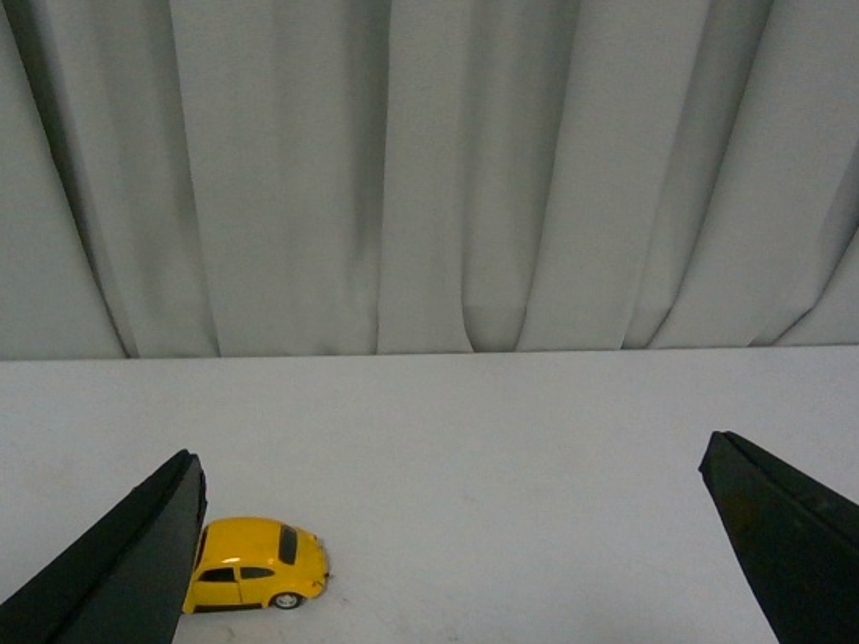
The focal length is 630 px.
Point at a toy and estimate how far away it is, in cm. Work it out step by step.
Location: (256, 561)
Opposite edges: (253, 517), (256, 606)
Apparent size = √((256 − 253)² + (606 − 517)²) = 89 px
Real size ≈ 4.9 cm
Depth = focal length × real size ÷ apparent size = 630 × 4.9 ÷ 89 = 34.7 cm
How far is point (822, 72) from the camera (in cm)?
42.1
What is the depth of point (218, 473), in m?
0.463
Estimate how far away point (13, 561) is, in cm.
39.9
